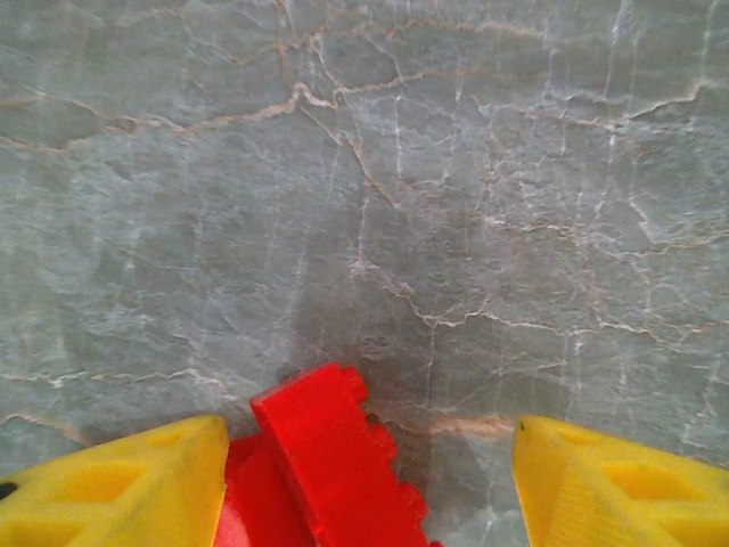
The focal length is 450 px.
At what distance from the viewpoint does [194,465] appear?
0.076m

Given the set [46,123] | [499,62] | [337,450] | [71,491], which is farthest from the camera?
[46,123]

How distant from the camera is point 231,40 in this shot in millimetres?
134

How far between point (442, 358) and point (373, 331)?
0.021 meters

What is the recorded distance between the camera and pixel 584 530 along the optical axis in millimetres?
64

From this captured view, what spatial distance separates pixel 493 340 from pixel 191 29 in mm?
130

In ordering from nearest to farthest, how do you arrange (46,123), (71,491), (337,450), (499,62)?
1. (71,491)
2. (337,450)
3. (499,62)
4. (46,123)

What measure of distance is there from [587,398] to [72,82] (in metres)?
0.183

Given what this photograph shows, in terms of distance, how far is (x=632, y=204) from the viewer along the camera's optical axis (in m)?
0.116

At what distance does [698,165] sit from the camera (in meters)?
0.113

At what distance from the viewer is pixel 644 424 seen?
0.116 meters

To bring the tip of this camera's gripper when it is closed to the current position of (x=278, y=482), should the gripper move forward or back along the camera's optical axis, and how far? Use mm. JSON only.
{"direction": "forward", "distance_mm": 18}

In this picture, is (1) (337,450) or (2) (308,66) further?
(2) (308,66)

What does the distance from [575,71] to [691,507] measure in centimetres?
10.4

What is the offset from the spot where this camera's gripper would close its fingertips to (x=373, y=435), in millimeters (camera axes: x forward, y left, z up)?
(10, -1, -3)

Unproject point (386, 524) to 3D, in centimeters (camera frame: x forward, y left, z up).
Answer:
(9.8, -0.4, -5.7)

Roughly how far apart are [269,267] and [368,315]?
0.108 ft

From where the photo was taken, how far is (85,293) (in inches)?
5.65

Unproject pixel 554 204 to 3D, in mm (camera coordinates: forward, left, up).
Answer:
(119, -50, 17)

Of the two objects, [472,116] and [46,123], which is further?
[46,123]

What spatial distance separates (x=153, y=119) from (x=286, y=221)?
0.055 metres

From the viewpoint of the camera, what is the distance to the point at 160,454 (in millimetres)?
73

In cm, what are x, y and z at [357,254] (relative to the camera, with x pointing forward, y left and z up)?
(12.8, 0.3, 0.4)

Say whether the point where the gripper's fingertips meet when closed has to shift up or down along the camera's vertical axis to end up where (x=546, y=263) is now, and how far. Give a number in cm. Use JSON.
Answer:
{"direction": "up", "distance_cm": 3.7}

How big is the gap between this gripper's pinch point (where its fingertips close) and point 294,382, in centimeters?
2.2

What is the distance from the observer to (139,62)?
139mm
